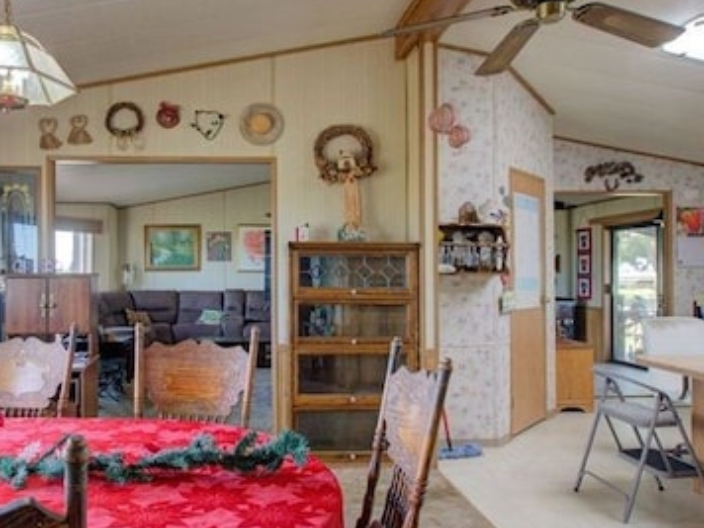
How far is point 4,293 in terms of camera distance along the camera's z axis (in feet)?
12.7

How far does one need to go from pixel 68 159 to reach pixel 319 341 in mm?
2180

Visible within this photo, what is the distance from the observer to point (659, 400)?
3.58 meters

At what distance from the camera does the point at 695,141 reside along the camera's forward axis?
5892 mm

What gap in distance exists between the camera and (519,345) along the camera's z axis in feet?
16.6

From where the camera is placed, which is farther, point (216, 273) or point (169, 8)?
point (216, 273)

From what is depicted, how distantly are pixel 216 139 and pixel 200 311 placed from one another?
4.79 meters

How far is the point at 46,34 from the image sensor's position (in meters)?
3.32

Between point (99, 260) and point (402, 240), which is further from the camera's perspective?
point (99, 260)

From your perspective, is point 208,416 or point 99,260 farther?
point 99,260

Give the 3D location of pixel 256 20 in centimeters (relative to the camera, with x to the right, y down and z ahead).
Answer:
(-59, -146, 379)

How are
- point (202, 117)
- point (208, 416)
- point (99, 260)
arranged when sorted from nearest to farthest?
point (208, 416) < point (202, 117) < point (99, 260)

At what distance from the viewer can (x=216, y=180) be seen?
8.35m

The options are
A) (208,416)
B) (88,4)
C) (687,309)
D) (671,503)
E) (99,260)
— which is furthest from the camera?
(99,260)

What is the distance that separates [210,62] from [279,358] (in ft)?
6.99

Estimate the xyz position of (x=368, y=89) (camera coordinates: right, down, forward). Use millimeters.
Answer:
(99, -1243, 4622)

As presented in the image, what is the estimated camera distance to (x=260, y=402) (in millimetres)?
6162

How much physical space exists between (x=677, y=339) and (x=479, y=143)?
177 cm

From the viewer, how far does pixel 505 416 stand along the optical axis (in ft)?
15.6

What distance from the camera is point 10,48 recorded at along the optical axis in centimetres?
177

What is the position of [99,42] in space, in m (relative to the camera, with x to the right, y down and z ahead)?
(-1.48, -1.30, 3.57)

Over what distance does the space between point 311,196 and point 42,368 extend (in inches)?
102

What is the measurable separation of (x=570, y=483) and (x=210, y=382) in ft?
8.52
